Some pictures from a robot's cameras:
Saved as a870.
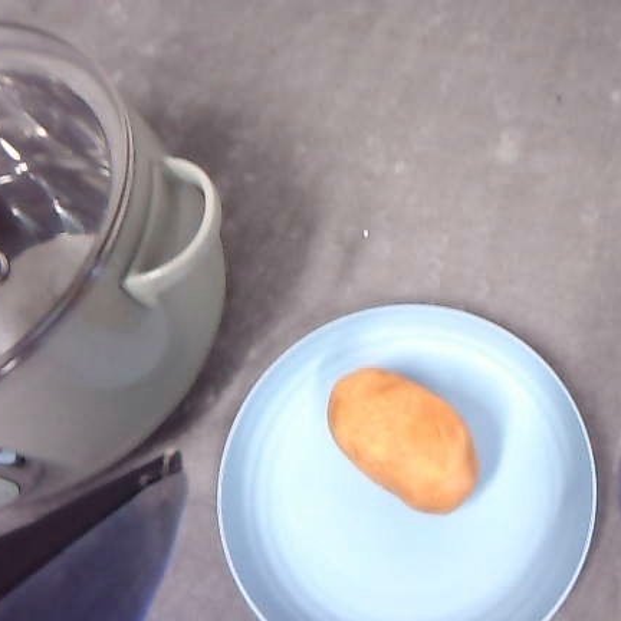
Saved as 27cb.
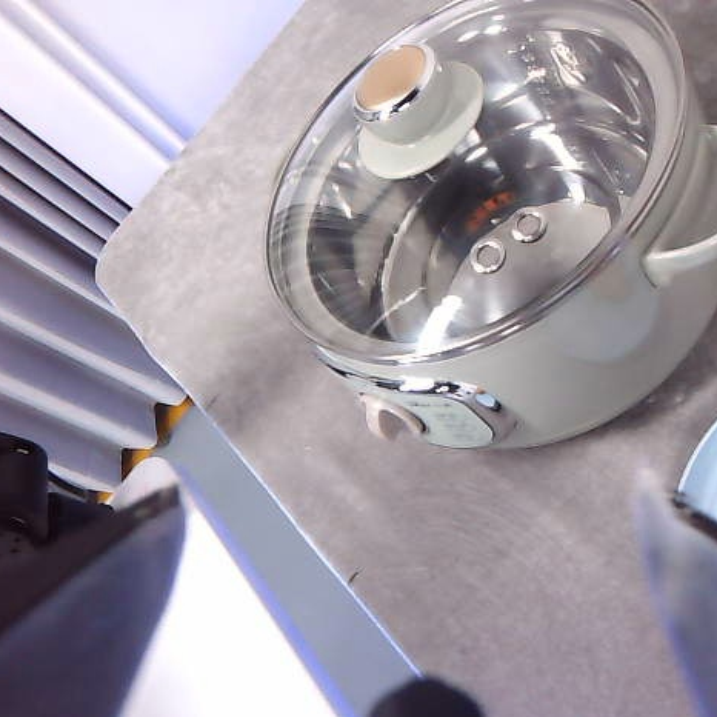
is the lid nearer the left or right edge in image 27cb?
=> right
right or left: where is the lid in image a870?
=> left
